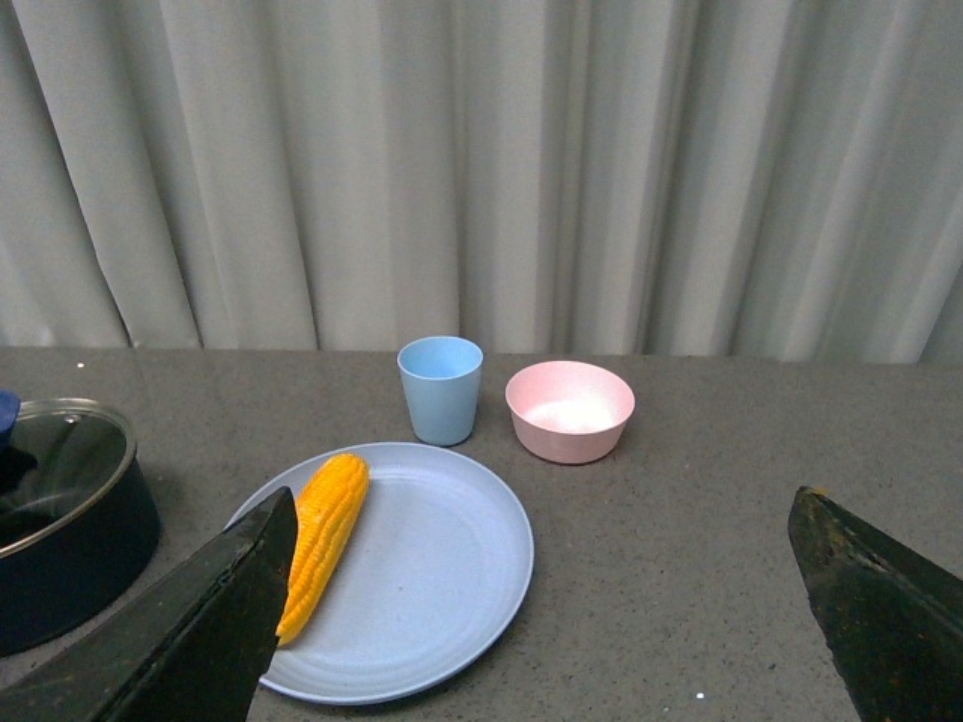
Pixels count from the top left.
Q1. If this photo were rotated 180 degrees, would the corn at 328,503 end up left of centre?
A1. no

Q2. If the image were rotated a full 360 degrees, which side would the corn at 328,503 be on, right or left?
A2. left

